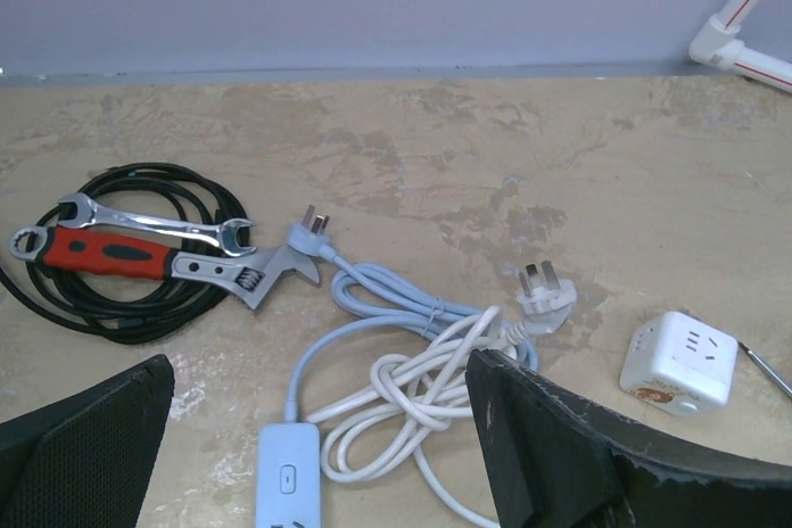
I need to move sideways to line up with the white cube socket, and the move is 248mm right.
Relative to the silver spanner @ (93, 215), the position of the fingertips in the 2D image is lower.
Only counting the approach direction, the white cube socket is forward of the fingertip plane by 111mm.
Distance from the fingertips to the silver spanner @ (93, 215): 351mm.
